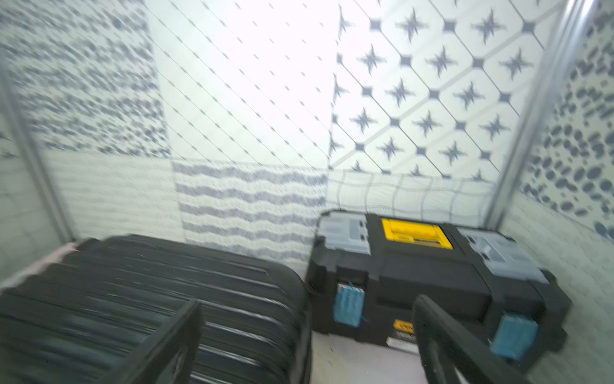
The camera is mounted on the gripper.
the black toolbox near column 432, row 266 from gripper fingertips: 33.0 centimeters
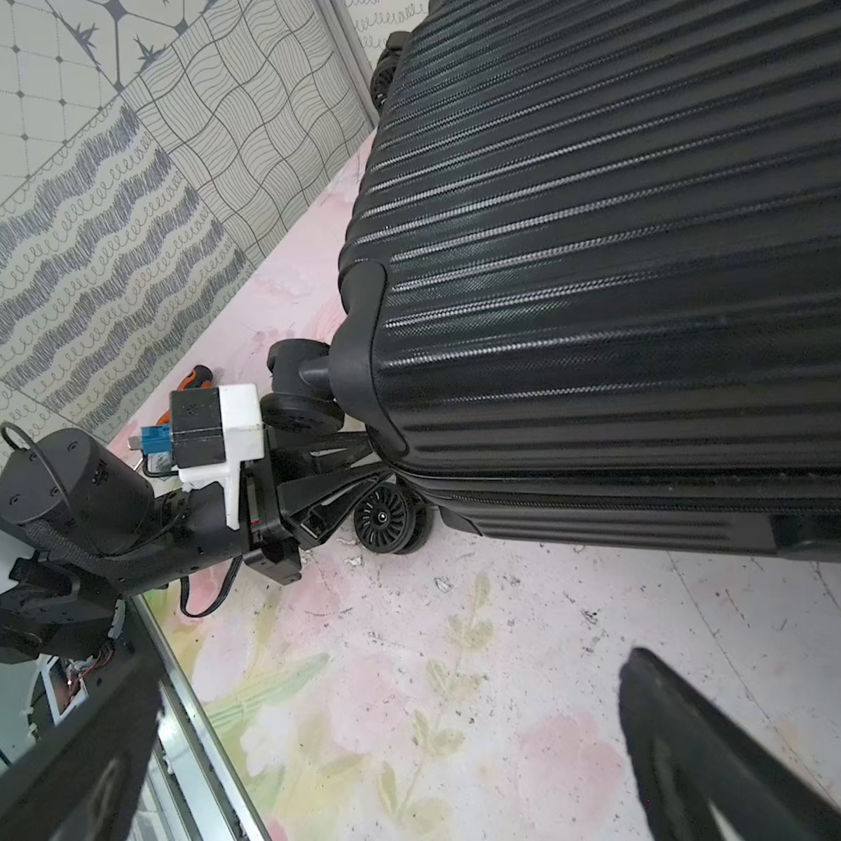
the wheel near column 382, row 518 from gripper fingertips: 30.5 centimeters
